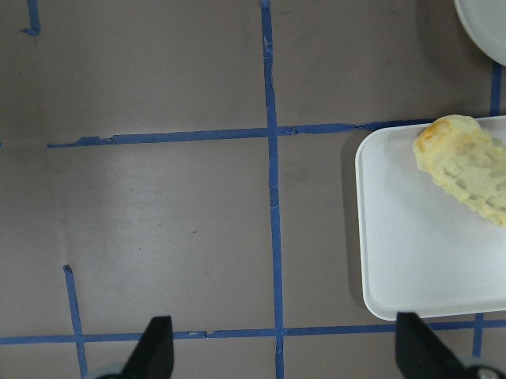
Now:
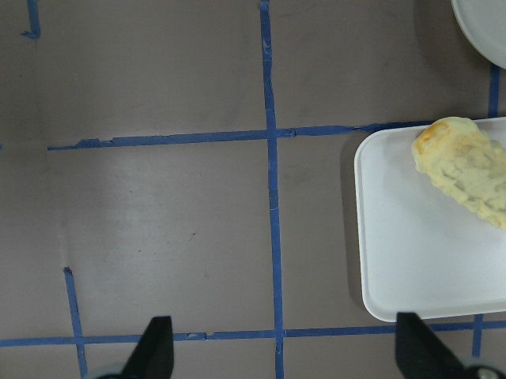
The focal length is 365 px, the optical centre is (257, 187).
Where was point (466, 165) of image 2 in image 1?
[468, 163]
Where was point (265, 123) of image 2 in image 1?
[266, 121]
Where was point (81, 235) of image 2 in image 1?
[80, 233]
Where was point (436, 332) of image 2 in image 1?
[436, 332]
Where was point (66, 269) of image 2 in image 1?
[65, 267]
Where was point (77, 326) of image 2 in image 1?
[77, 324]
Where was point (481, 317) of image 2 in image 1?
[482, 315]
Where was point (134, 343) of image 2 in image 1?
[134, 341]
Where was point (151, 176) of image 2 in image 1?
[151, 174]
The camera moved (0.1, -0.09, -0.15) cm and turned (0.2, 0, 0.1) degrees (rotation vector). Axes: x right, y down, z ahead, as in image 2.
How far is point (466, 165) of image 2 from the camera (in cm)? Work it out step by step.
In image 1: (468, 163)
Lens distortion: small
With the camera's turn undone = (468, 163) rotated by (-0.2, 0, -0.1) degrees = (468, 164)
Shift in x = 468 − 466 = 2 px, too small to triangulate
Estimated depth ≈ 35.5 cm
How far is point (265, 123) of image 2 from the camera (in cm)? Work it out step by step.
In image 1: (266, 121)
Lens distortion: small
With the camera's turn undone = (266, 121) rotated by (-0.2, 0, -0.1) degrees = (266, 122)
Shift in x = 266 − 265 = 1 px, too small to triangulate
Estimated depth ≈ 39.8 cm
